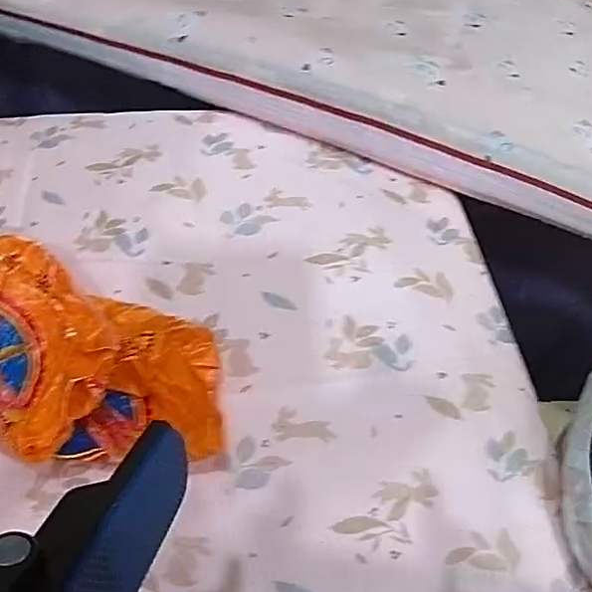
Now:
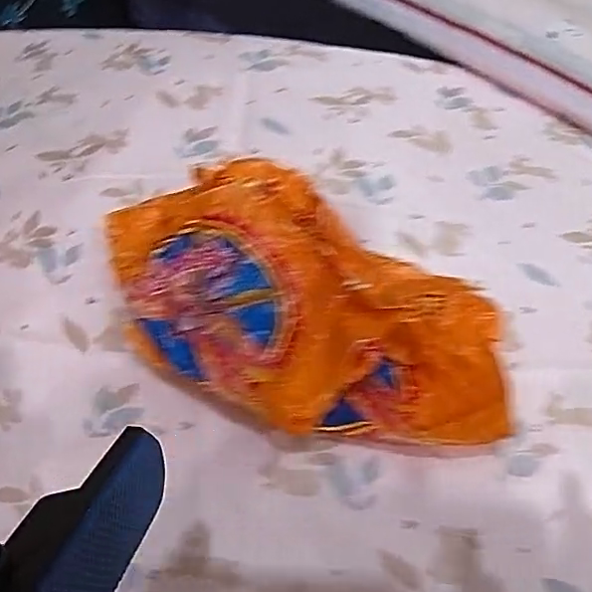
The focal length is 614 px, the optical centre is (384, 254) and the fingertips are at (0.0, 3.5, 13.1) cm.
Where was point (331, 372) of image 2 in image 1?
[61, 409]
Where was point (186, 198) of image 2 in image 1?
out of view
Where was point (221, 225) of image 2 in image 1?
out of view
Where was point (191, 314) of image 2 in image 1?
out of view
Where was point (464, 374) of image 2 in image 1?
[183, 401]
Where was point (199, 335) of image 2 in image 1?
out of view
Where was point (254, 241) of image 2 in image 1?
[6, 306]
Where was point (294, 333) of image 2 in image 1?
[38, 379]
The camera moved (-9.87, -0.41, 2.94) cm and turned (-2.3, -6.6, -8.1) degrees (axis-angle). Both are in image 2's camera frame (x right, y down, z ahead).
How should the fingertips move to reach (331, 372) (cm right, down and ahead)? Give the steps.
In image 1: (61, 409)
Lens distortion: too large to triangulate
Depth ≈ 22.2 cm
Right of the camera = (x − centre x) × depth ÷ focal length = (331 − 384) × 22.2 ÷ 614 = -1.9 cm
Down from the camera = (y − centre y) × depth ÷ focal length = (372 − 254) × 22.2 ÷ 614 = 4.3 cm
Offset = (right, down, depth) − fingertips = (-1.9, 4.3, 22.2) − (0.0, 3.5, 13.1) = (-1.9, 0.8, 9.1) cm
Between the fingers? no
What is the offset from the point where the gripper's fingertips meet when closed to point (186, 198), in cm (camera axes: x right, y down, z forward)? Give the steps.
In image 1: out of view, so can't triangulate
Depth ≈ 23.8 cm
Right of the camera ≈ -8.0 cm
Down from the camera ≈ -2.3 cm
Offset = (right, down, depth) − fingertips = (-8.0, -2.3, 23.8) − (0.0, 3.5, 13.1) = (-8.0, -5.8, 10.7) cm
Between the fingers? no
